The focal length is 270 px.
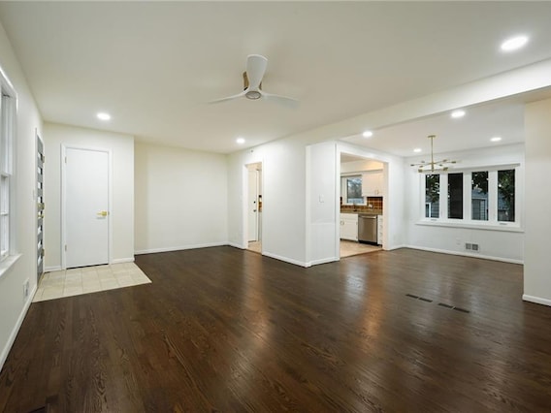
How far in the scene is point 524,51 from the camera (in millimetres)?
2242

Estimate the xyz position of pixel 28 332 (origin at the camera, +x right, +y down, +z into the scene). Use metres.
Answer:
(-2.29, 1.17, 2.50)

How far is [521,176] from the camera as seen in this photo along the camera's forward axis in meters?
5.44

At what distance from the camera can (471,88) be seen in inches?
109

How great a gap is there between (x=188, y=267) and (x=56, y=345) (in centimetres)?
265

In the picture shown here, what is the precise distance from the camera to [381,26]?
1966 mm

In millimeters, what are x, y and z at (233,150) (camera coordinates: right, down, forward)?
(-1068, -1413, 6786)

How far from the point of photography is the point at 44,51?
93.2 inches

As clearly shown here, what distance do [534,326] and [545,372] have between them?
3.10 feet

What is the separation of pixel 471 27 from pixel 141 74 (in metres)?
2.91

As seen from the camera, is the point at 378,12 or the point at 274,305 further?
the point at 274,305

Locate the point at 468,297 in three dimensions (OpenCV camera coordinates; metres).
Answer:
(2.50, 1.18, 3.46)

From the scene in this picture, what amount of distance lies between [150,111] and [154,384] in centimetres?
338

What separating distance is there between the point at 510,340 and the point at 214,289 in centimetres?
323

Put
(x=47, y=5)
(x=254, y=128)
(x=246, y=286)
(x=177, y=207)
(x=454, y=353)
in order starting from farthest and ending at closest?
1. (x=177, y=207)
2. (x=254, y=128)
3. (x=246, y=286)
4. (x=454, y=353)
5. (x=47, y=5)

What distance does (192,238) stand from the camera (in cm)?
678

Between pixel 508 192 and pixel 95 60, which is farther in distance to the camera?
pixel 508 192

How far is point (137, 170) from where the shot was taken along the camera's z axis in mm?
6008

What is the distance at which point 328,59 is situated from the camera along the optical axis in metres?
2.40

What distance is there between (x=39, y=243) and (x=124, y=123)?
7.34ft

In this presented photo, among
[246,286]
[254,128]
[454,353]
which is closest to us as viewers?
[454,353]

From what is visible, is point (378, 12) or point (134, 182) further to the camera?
point (134, 182)

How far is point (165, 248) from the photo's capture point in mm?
6352
